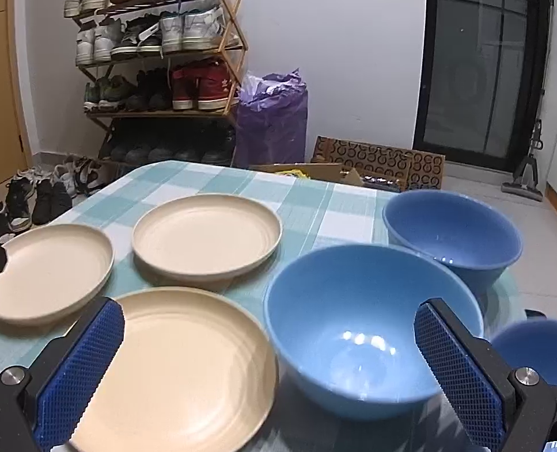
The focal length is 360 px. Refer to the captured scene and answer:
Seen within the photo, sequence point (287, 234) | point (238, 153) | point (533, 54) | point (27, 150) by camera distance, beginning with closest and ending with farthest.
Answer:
point (287, 234)
point (238, 153)
point (533, 54)
point (27, 150)

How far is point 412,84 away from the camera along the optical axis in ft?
3.697

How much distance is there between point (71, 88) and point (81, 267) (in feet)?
5.523

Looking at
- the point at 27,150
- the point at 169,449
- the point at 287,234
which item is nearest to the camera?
the point at 169,449

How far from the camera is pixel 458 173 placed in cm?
183.4

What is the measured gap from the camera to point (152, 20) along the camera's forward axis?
1.090m

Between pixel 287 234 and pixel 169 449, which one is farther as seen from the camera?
pixel 287 234

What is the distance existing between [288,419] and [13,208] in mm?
1528

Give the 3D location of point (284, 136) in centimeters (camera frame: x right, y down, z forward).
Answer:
(1.9, -28.9, 111.4)

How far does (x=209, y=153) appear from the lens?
1220 mm

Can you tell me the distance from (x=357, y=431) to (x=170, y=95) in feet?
3.978

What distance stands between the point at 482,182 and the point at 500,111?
0.426m

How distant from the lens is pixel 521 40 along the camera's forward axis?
1.369 meters

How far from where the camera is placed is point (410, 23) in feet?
3.333

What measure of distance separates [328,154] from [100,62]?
3.131 ft

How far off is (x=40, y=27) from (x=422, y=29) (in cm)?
198.5

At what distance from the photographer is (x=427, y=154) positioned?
1208 millimetres

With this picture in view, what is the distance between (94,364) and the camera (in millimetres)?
87

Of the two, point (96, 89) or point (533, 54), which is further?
point (533, 54)

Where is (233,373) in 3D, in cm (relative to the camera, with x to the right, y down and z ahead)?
(-3.7, 12.4, 27.8)

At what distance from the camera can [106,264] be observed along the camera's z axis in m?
0.390

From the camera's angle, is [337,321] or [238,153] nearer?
[337,321]

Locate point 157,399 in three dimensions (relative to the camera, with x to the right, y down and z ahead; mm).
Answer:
(-97, 144, 252)
